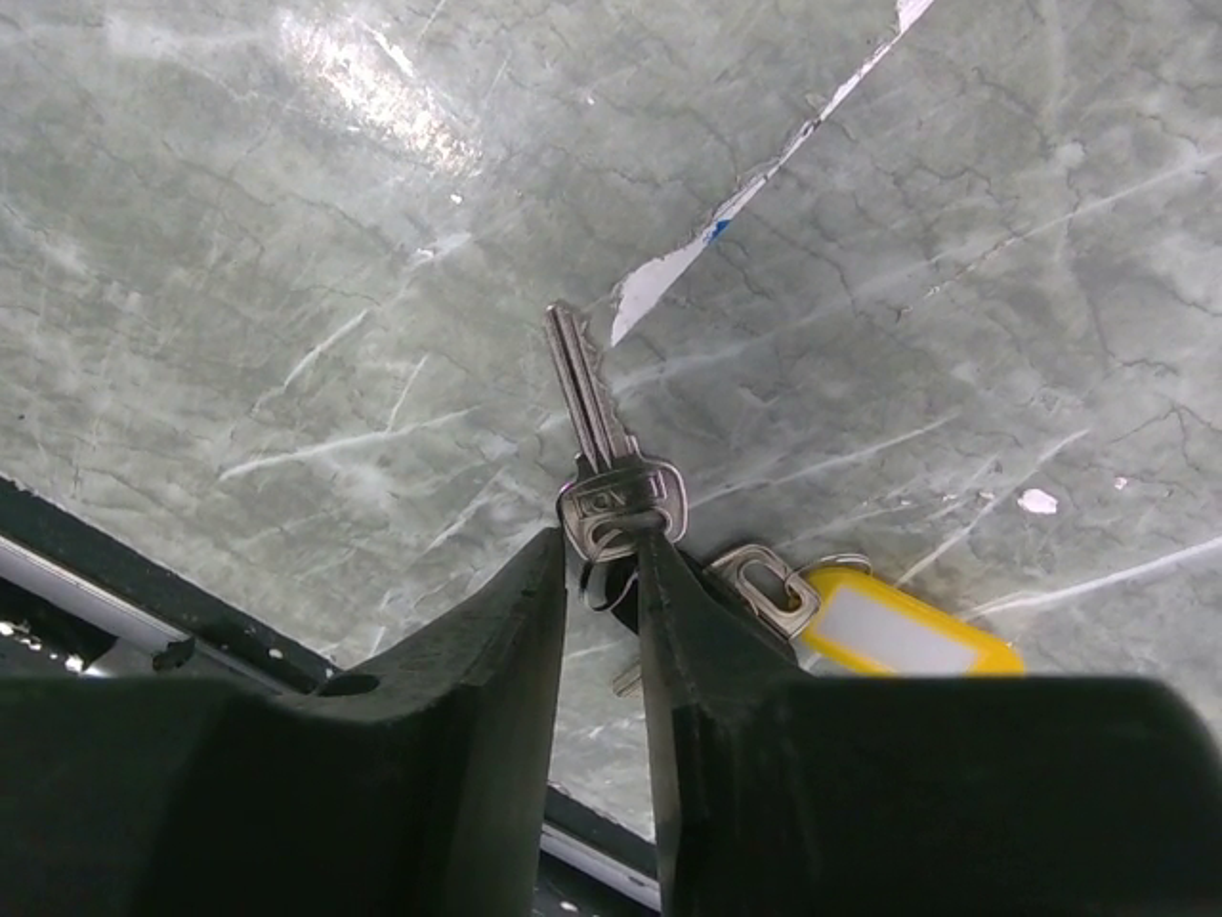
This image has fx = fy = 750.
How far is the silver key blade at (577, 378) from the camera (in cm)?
13.8
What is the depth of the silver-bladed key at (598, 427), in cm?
14.1
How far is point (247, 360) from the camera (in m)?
0.14
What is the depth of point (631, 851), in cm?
21.3
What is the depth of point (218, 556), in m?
0.16
